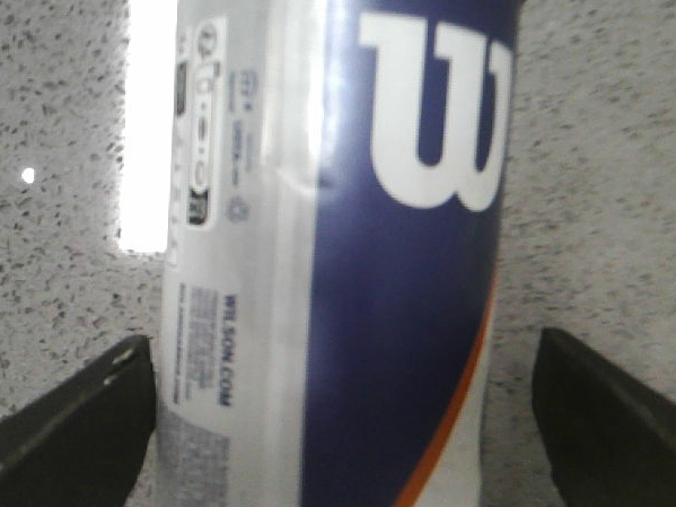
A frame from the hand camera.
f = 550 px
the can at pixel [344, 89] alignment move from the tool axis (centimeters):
left: 0.3, up: 6.1
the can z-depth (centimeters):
7.9
